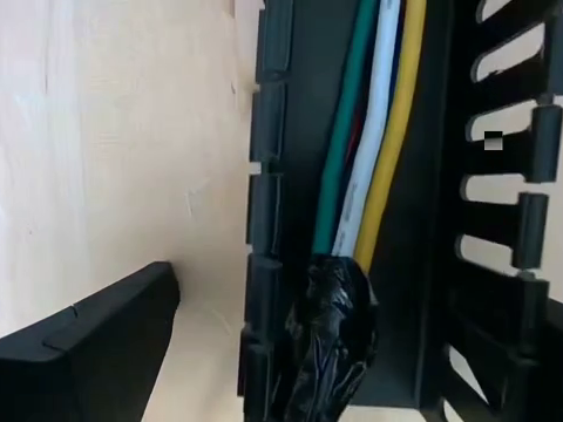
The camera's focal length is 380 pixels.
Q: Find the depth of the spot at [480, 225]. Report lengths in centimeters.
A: The camera sees the spot at [480, 225] at a depth of 8.8 centimetres.
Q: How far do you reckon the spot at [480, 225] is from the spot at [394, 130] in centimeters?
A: distance from the spot at [480, 225] to the spot at [394, 130] is roughly 3.0 centimetres
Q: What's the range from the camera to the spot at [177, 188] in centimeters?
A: In this image, the depth of the spot at [177, 188] is roughly 10.6 centimetres.
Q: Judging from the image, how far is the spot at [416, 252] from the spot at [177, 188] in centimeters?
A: As the crow flies, the spot at [416, 252] to the spot at [177, 188] is 6.9 centimetres.
